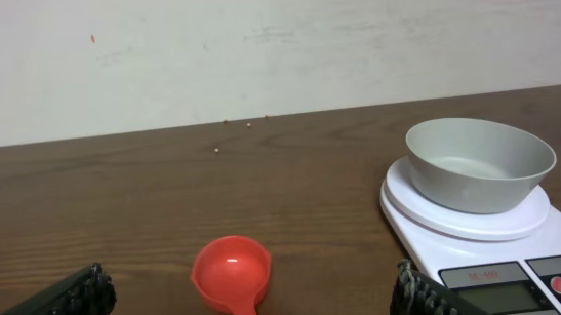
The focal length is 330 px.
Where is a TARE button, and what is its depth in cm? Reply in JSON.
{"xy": [558, 283], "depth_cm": 24.9}
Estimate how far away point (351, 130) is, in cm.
53.7
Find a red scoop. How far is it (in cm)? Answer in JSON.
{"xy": [230, 274], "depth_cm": 29.8}
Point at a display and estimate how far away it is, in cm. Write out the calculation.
Location: (499, 299)
Opposite edges: (496, 286), (499, 312)
Size in pixels = sqrt((499 - 496)^2 + (312 - 286)^2) = 26 px
True size ≈ 2.0 cm
Distance = focal length * true size / size in pixels = 330 * 2.0 / 26 = 25.4 cm
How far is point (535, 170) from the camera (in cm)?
29.2
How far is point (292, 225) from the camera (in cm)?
35.8
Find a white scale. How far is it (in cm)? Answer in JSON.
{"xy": [502, 257], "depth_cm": 26.9}
